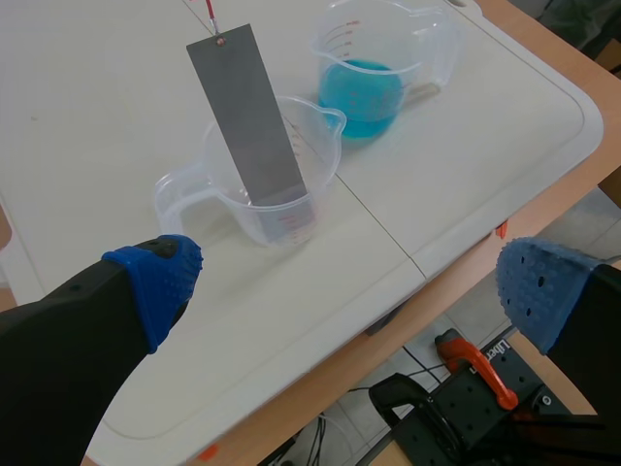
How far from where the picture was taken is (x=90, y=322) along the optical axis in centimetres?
7.4

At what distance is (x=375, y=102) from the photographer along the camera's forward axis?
0.32 meters

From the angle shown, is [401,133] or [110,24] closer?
[401,133]

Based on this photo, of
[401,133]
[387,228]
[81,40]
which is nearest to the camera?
[387,228]

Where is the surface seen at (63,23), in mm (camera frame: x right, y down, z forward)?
(-280, -244, 422)

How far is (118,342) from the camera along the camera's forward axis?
0.271ft

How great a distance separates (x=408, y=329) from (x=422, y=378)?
73.0cm

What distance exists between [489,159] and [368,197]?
0.406 feet

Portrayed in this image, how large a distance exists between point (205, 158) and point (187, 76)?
18.7 centimetres

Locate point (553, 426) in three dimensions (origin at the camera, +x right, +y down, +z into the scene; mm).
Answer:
(237, 183, 373)

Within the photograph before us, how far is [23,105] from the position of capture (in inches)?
14.72

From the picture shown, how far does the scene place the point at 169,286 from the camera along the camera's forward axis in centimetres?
9.9

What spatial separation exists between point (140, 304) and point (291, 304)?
214mm

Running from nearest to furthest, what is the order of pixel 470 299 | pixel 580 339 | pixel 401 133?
pixel 580 339 → pixel 401 133 → pixel 470 299

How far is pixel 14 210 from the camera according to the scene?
1.070 feet

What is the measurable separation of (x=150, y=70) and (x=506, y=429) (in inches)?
21.73

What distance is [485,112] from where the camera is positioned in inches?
14.93

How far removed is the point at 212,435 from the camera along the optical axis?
26.0 cm

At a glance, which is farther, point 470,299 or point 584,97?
point 470,299

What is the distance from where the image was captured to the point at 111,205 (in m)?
0.33

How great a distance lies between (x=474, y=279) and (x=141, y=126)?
1.542 feet

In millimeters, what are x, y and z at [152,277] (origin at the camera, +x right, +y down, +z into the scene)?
(-39, 9, 92)
